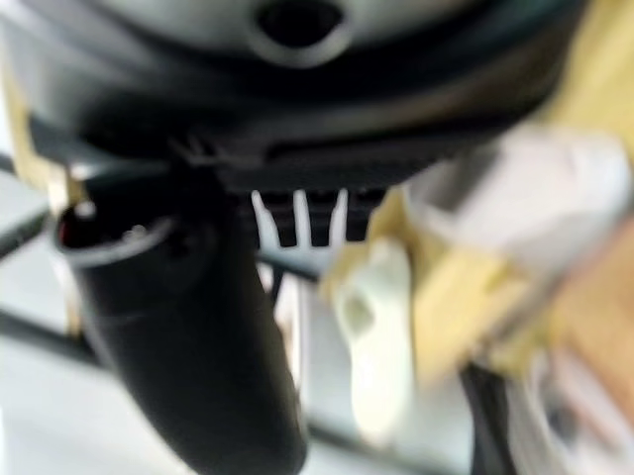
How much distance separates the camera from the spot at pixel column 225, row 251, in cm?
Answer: 6 cm
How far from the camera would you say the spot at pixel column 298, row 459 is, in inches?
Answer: 4 in
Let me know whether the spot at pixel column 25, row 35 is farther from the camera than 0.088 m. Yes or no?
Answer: no
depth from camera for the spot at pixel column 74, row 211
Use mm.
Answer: 62 mm
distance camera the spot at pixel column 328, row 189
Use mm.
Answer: 75 mm
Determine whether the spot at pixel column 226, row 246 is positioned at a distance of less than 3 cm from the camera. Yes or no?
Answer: no
